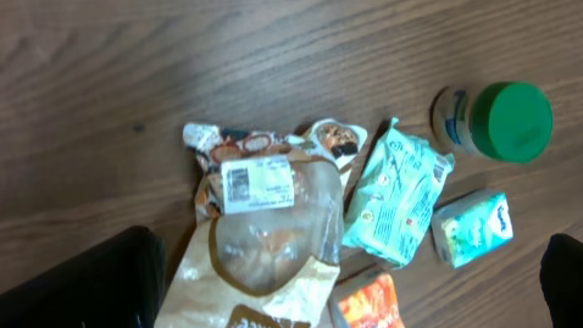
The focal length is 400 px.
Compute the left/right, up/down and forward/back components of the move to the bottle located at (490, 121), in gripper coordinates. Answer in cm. 10.9 cm to the right, then 7.0 cm down, then 20.1 cm forward.
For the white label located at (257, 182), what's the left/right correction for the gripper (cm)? 6.4 cm to the left.
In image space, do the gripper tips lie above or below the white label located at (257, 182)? Below.
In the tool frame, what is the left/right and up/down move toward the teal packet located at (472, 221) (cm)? 11.5 cm to the right, then 18.5 cm down.
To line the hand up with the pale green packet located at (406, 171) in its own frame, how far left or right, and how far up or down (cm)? 5.0 cm to the right, then 12.9 cm down.
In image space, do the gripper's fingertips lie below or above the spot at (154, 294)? Above.
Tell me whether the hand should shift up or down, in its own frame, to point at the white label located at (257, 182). Down.
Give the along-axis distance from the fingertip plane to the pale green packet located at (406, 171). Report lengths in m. Roughly 0.219 m.
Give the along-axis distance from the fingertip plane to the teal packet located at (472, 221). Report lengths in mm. Roughly 218 mm.
